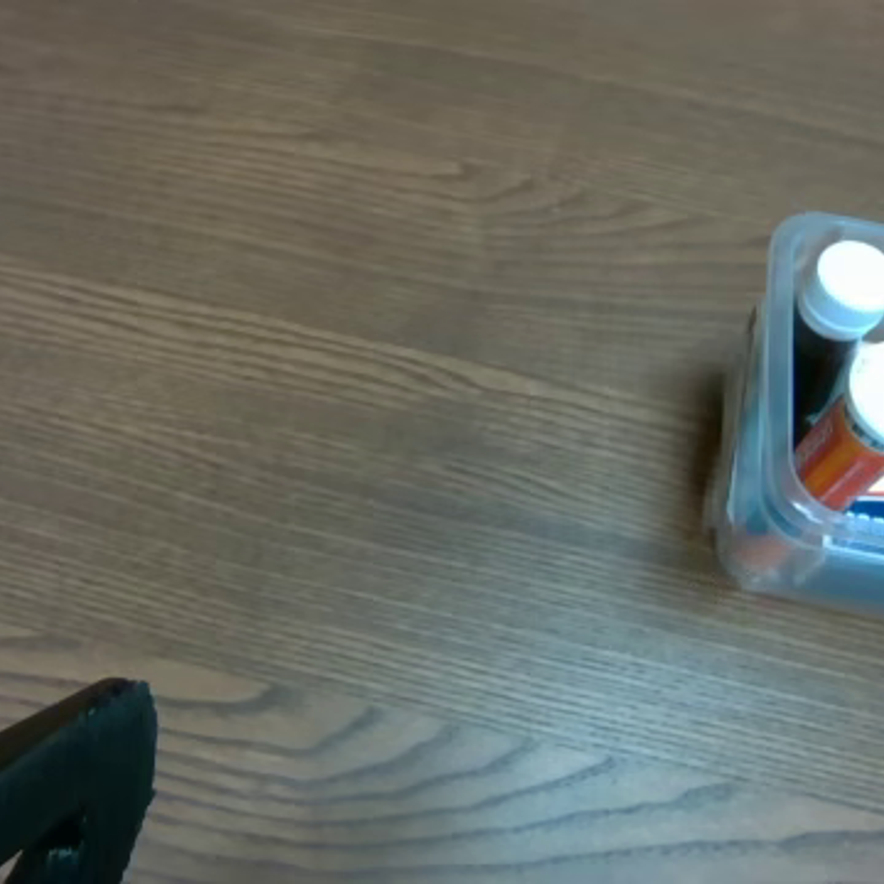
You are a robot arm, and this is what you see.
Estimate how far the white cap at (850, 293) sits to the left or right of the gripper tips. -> Something like 4.3 inches to the right.
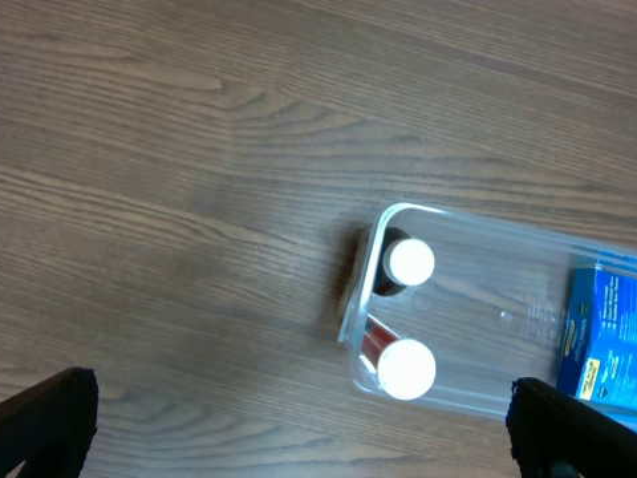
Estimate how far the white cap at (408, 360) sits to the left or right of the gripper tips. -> Something like 2.4 inches to the right.
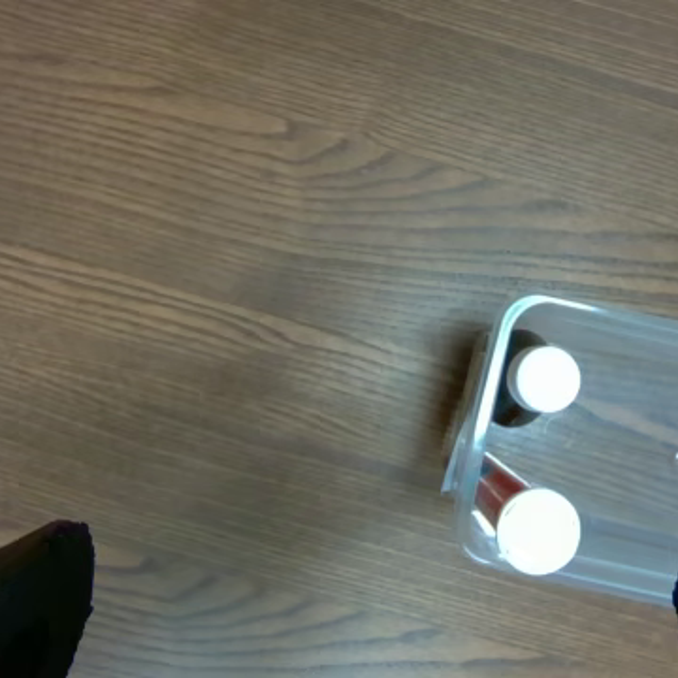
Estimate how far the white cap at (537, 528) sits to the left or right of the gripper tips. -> Something like 2.5 inches to the right.
